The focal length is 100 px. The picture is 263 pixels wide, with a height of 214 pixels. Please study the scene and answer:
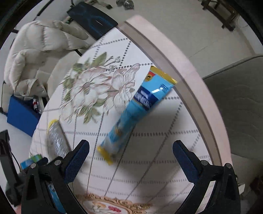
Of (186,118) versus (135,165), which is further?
(135,165)

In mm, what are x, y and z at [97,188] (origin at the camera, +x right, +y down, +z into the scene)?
(-96, 217, 214)

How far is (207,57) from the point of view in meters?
0.674

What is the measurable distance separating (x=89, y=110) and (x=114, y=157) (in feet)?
0.344

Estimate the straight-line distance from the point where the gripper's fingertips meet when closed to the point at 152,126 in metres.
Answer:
0.048

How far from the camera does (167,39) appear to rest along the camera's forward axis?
134 mm

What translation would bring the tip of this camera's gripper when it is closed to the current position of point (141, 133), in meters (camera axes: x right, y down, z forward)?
(0.016, 0.000, 0.037)

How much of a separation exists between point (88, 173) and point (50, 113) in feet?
0.618

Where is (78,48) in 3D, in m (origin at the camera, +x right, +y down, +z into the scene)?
(-0.343, -0.410, 0.494)

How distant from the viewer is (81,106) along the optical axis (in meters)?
0.182

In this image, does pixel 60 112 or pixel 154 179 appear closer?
pixel 154 179

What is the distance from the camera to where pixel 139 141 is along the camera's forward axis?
0.169 m

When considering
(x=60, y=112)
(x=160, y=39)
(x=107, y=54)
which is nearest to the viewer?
(x=160, y=39)

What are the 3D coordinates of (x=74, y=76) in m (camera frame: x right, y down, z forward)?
(-0.118, -0.073, 0.177)

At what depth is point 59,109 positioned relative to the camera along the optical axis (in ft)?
0.647

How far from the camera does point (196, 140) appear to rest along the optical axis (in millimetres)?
149

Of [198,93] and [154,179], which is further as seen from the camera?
[154,179]

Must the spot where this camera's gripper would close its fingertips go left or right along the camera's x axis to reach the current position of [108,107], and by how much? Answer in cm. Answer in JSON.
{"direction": "left", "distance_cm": 3.9}

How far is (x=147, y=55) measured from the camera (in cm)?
14.6

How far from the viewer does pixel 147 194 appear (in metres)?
0.185

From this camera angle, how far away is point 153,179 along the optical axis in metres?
0.175

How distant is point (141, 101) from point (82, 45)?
67.0 centimetres

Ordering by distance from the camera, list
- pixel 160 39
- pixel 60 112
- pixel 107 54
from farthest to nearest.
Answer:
pixel 60 112
pixel 107 54
pixel 160 39

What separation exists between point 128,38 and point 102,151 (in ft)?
0.699

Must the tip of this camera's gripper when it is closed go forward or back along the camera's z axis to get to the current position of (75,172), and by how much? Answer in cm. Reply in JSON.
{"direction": "back", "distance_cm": 6.0}

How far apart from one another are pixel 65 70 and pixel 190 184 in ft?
2.664

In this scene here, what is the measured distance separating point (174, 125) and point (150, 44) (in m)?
0.142
